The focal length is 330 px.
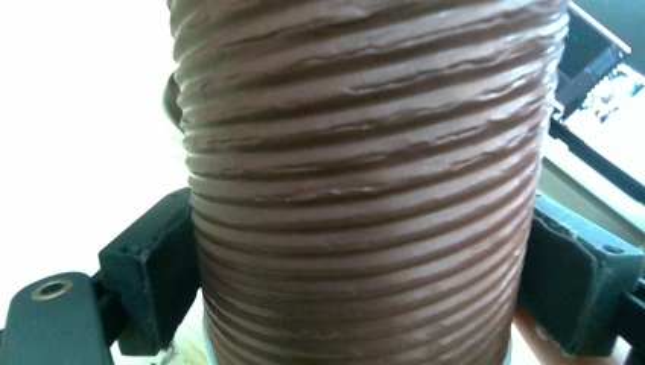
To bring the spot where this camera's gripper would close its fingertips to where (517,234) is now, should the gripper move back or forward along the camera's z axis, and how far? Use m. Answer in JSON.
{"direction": "back", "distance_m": 0.051}

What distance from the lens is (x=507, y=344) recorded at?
7.2cm

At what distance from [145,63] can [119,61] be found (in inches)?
0.81

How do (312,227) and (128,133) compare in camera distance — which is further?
(128,133)

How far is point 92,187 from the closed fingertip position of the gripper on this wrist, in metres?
0.127

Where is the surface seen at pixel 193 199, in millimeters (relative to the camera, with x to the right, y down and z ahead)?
(-25, 4, 66)

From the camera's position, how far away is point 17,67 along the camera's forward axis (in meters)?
0.186

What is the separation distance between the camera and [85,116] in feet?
0.617

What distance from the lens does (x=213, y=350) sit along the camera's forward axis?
73 millimetres

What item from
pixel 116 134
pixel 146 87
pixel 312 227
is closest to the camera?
pixel 312 227

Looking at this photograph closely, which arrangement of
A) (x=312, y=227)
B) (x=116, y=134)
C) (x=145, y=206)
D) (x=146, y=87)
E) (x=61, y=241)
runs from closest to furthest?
(x=312, y=227), (x=61, y=241), (x=145, y=206), (x=116, y=134), (x=146, y=87)

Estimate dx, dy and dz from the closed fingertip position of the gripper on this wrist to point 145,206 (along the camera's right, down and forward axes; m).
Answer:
(-0.098, 0.006, 0.055)

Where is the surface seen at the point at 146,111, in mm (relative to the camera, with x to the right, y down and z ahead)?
(-117, -47, 221)

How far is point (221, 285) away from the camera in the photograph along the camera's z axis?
0.064m

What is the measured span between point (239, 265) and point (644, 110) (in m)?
2.073

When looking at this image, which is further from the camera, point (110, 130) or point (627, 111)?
point (627, 111)

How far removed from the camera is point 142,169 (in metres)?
0.183

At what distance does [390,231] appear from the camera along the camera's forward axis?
0.051 metres

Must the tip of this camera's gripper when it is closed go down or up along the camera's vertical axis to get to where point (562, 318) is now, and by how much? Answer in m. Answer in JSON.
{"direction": "down", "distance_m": 0.022}

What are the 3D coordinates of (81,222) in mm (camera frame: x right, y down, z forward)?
(-103, 18, 141)

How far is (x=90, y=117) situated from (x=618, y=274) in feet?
0.767

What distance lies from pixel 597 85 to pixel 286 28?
6.582 feet

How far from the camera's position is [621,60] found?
1468mm

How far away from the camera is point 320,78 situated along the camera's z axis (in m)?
0.045

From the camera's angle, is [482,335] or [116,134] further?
[116,134]

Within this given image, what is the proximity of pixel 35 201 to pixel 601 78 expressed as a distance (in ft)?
6.601

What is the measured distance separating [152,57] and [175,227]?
0.844 feet
